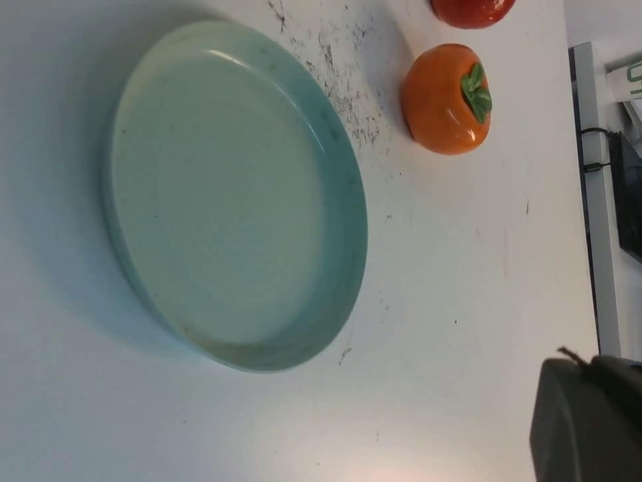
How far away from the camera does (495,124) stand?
0.670m

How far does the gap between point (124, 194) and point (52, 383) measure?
0.084 metres

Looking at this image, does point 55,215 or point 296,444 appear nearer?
point 55,215

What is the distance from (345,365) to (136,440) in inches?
6.22

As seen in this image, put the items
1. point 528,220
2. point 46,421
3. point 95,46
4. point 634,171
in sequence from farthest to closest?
point 634,171 → point 528,220 → point 95,46 → point 46,421

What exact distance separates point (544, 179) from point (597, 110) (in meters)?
0.427

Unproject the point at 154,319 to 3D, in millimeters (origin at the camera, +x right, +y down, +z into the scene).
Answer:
(-77, 36, 282)

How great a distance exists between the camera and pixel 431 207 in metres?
0.519

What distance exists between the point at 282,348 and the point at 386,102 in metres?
0.238

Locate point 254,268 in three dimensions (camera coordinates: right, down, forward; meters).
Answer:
(-0.037, 0.015, 0.334)

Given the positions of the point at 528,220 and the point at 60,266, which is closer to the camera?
the point at 60,266

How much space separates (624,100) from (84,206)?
3.986 feet

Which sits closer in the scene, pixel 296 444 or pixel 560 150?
pixel 296 444

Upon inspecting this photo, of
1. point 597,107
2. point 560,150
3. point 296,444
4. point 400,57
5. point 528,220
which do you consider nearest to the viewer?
point 296,444

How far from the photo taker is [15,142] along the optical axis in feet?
0.799

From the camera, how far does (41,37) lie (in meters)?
0.259

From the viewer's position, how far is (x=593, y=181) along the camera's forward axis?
42.79 inches

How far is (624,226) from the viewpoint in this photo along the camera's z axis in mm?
1128

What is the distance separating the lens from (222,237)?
0.318 metres

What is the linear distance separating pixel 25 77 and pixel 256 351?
167 mm

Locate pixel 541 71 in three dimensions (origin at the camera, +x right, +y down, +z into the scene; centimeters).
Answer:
(30.6, -23.5, 83.4)

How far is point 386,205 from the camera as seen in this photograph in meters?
0.460

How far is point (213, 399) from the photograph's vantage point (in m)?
0.302
